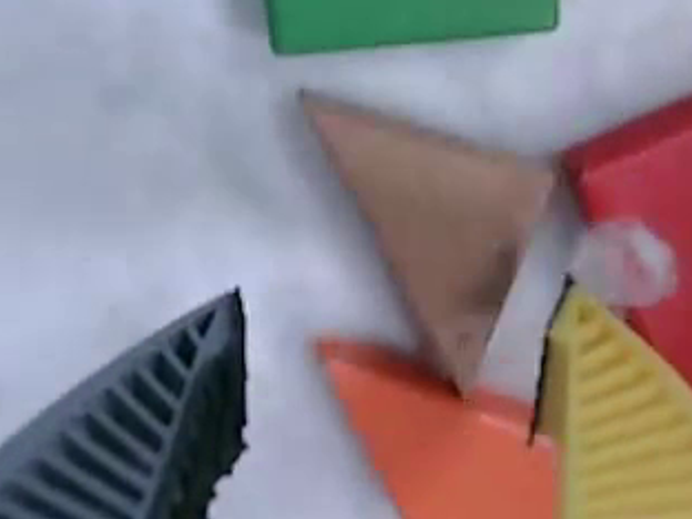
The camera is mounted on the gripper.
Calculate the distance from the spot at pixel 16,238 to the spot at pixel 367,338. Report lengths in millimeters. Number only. 51
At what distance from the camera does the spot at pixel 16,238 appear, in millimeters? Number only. 137
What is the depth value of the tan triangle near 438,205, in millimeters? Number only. 131
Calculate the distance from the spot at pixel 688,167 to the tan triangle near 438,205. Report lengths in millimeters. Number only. 33
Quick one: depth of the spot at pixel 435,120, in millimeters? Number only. 134
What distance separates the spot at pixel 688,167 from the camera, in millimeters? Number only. 133
